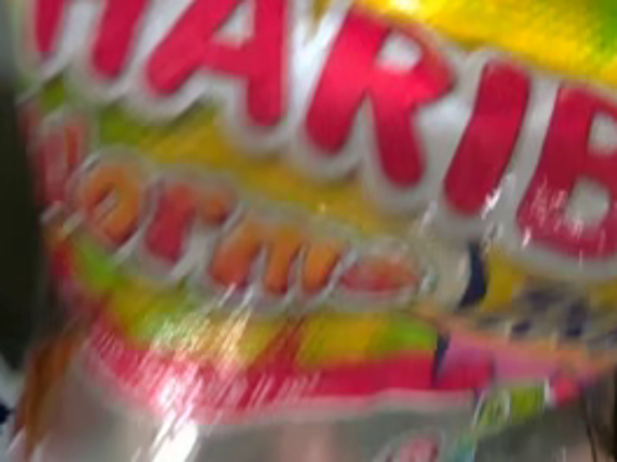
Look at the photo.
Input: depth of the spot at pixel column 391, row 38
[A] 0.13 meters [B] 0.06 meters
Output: A
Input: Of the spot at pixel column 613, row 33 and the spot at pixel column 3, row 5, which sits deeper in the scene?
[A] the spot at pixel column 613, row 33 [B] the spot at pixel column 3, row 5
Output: B
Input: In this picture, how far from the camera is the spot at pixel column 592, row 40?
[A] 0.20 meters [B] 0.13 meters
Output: B
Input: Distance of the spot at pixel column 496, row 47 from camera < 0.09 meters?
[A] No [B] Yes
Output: A
